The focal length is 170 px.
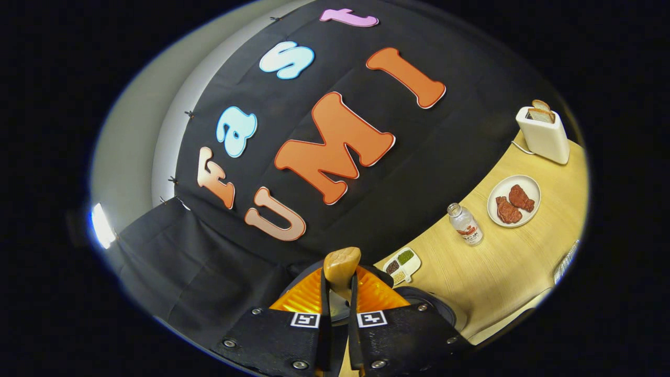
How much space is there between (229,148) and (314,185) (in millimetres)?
446

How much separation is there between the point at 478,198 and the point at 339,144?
58.5 centimetres

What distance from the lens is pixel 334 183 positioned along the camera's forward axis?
614 millimetres

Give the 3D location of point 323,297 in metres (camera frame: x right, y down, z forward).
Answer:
(-0.008, 0.073, 0.082)

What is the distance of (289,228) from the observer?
763 mm

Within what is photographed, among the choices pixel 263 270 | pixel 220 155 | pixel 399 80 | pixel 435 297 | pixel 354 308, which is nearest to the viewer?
pixel 354 308

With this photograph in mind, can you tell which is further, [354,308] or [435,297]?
[435,297]

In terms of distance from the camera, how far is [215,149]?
0.626m

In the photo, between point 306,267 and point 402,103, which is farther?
point 306,267

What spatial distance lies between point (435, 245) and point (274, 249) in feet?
2.767

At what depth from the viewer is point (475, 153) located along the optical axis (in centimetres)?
47.9

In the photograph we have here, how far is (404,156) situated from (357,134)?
0.186 m

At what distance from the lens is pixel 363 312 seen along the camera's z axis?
0.067 m

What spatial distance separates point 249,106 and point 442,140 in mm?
755

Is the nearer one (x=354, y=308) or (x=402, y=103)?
(x=354, y=308)

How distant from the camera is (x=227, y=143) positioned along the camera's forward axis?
60.7 centimetres

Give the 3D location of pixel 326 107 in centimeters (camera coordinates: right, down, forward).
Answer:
(-3.6, -32.1, 50.0)

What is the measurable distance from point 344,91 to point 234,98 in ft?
1.568

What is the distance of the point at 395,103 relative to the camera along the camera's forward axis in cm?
46.6

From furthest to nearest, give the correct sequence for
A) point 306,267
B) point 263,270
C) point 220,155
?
point 306,267 → point 263,270 → point 220,155

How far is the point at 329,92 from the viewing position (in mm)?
478

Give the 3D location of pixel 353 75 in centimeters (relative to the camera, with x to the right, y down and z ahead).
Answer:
(5.3, -44.8, 43.8)

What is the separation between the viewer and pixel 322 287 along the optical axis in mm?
94
